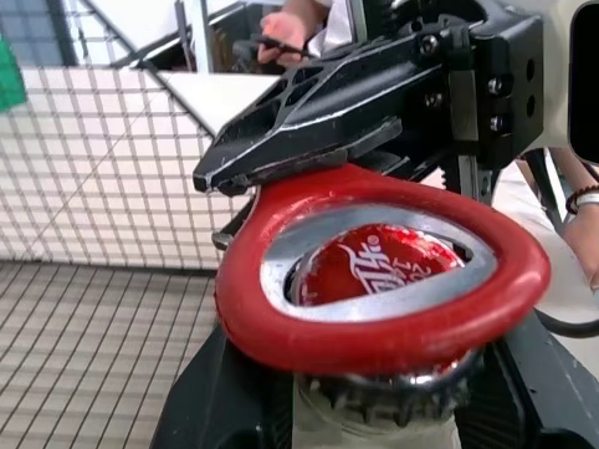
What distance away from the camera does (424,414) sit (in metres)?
0.061

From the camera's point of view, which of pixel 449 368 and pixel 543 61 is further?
pixel 543 61

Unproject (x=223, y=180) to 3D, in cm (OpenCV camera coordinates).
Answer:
(-1.3, -0.7, 8.5)

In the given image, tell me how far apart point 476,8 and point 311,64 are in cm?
5.5

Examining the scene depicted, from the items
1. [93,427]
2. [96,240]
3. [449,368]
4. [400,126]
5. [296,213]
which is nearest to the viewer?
[449,368]

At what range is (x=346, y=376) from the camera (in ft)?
0.199

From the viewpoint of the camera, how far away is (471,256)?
6.8cm

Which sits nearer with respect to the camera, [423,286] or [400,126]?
[423,286]

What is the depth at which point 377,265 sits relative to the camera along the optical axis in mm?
68

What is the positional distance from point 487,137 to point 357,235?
7.0 centimetres

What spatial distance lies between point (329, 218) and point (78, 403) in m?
0.228

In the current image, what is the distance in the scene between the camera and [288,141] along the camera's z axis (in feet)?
0.290

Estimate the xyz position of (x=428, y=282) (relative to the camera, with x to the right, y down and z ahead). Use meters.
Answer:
(0.017, 0.008, 0.063)

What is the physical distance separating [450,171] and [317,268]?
0.268 feet

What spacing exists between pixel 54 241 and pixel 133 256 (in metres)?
0.064

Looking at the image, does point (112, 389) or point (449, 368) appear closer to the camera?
point (449, 368)

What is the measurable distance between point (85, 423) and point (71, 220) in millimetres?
186

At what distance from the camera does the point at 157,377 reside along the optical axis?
0.866 feet

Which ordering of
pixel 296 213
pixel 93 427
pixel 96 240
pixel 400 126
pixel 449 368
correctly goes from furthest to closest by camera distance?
pixel 96 240 → pixel 93 427 → pixel 400 126 → pixel 296 213 → pixel 449 368

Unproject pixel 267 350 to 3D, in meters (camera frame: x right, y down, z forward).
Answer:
(-0.004, 0.016, 0.061)

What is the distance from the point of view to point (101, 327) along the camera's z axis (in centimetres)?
29.4

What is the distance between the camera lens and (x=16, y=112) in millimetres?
528

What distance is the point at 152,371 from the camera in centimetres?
26.7
